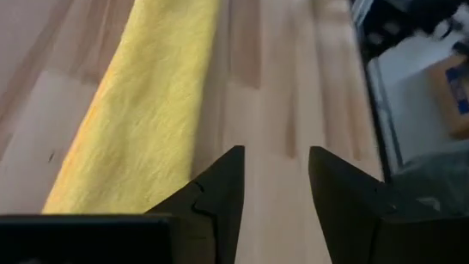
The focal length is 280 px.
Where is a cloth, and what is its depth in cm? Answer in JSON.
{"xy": [127, 162], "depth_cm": 18.4}
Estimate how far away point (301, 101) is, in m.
0.315
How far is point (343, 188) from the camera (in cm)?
7.4
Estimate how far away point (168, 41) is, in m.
0.245
